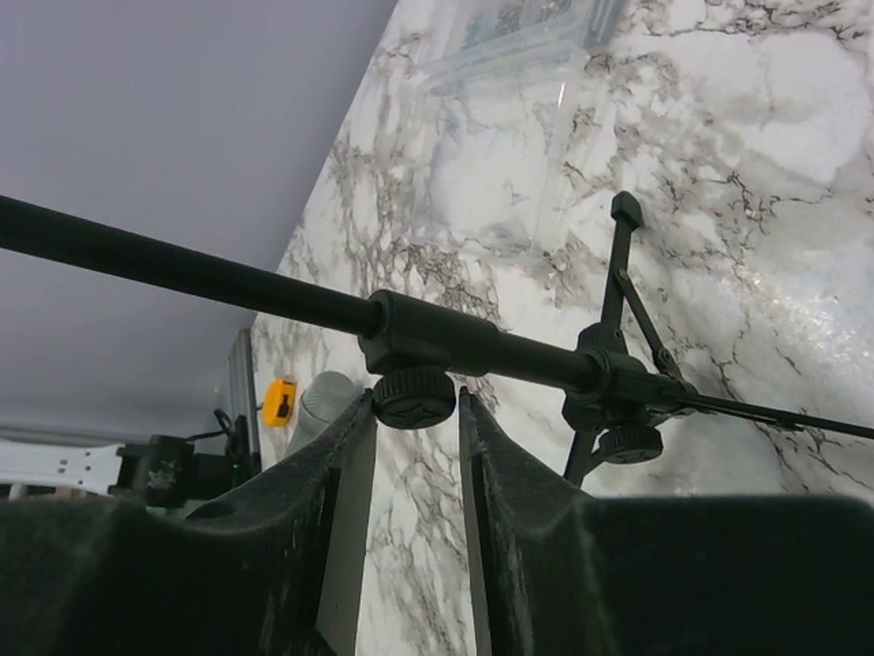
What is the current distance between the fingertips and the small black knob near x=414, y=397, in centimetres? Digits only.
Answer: 1.6
